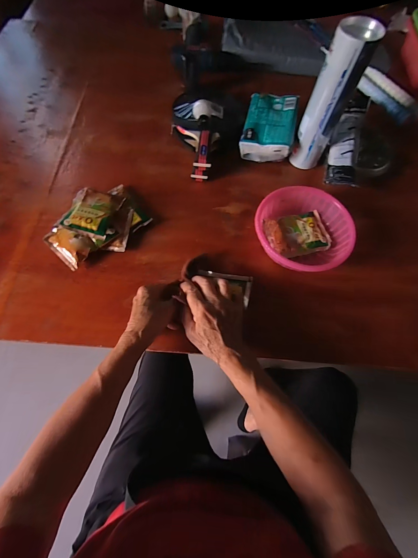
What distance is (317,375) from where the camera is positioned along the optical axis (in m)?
0.556

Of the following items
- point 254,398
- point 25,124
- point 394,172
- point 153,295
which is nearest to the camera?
point 254,398

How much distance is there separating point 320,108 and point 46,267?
56.1cm

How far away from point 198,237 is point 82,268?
0.697 feet

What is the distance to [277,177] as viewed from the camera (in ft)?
1.857

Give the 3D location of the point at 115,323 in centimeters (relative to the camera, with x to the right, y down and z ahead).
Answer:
(-15.2, 7.3, 43.1)

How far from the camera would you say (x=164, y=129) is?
61.8cm

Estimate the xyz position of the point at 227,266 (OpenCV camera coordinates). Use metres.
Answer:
(0.034, -0.023, 0.480)

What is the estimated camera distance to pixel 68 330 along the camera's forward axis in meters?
0.424

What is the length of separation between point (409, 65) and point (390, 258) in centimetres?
57.8

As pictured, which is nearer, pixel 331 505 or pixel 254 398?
pixel 331 505

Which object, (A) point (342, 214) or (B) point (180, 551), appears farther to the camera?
(A) point (342, 214)

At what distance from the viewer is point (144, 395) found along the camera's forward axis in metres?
0.503

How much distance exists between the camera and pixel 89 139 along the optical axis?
1.935ft

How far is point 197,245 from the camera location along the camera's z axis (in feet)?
1.598

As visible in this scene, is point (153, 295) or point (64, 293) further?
point (64, 293)

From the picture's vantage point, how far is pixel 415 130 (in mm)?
612

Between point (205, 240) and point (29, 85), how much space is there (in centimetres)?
62.3

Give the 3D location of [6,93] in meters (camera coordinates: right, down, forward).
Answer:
(-0.487, -0.445, 0.634)

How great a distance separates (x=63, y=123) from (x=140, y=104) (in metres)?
0.188

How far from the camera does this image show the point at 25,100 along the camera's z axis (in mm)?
636

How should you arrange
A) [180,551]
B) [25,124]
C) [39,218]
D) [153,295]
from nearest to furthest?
1. [180,551]
2. [153,295]
3. [39,218]
4. [25,124]

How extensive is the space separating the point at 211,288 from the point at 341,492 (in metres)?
0.268
